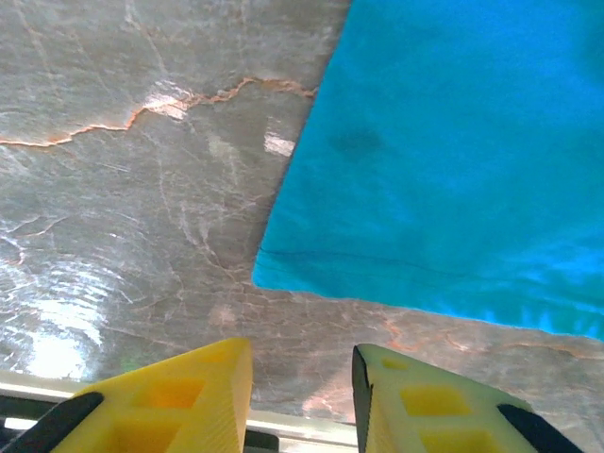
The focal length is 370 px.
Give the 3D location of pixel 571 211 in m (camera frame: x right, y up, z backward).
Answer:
(0.080, 0.005, -0.107)

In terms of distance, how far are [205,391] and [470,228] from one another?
0.087m

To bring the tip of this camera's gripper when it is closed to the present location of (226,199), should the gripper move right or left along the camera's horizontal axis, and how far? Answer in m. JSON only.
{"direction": "left", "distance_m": 0.021}

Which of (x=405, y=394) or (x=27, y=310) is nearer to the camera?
(x=405, y=394)

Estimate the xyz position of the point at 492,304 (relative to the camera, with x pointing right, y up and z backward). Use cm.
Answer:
(7.0, -2.7, -13.2)

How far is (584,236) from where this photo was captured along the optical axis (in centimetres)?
11.4

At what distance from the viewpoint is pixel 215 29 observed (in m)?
0.077

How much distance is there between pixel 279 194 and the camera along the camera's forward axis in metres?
0.102

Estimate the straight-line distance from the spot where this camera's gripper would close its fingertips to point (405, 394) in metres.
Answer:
0.031

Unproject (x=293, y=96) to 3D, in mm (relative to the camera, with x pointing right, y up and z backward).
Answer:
(-1, 30, -86)

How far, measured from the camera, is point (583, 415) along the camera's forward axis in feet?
0.696

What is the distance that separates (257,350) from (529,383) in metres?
0.139

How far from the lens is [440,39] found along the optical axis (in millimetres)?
76

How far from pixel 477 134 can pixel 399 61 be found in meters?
0.028

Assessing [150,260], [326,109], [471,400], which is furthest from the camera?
[150,260]

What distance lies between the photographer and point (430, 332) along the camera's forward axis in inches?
6.03

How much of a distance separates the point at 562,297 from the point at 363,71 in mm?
112

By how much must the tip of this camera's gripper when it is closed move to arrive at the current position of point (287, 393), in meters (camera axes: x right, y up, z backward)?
(-0.006, -0.050, -0.096)

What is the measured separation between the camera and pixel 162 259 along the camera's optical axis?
0.402 ft

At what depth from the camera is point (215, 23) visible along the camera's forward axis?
2.98 inches

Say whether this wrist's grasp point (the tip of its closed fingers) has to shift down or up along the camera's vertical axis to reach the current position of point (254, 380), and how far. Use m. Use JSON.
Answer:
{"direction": "down", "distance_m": 0.040}

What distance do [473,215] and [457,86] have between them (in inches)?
1.62

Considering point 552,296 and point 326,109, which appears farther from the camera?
point 552,296

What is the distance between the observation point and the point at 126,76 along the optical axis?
0.083 metres

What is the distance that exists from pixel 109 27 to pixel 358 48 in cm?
5.2

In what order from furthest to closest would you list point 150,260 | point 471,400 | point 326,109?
point 150,260 → point 326,109 → point 471,400
